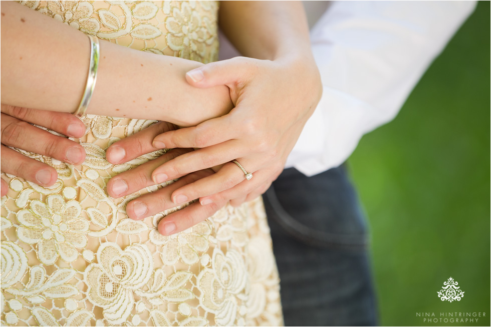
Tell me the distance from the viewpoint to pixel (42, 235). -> 16.6 inches
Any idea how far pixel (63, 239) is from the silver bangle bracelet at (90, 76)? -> 5.4 inches
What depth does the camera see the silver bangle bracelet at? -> 15.7 inches
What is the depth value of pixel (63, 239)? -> 16.6 inches
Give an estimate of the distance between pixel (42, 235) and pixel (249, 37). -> 11.3 inches
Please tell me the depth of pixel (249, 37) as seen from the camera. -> 21.4 inches
